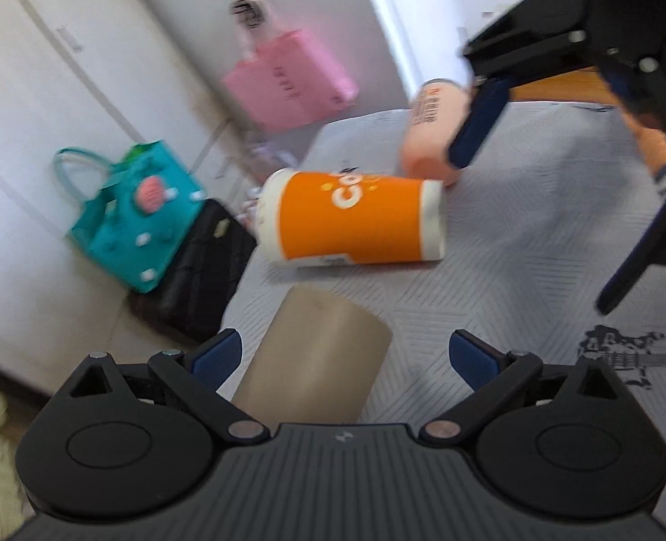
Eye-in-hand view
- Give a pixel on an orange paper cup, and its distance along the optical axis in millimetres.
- (353, 219), 234 mm
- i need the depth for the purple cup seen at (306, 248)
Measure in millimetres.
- no purple cup visible
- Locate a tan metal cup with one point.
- (315, 363)
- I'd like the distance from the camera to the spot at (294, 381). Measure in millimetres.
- 176 mm
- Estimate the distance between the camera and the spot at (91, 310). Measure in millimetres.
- 673 mm
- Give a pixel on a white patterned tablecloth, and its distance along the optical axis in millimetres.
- (518, 255), 227 mm
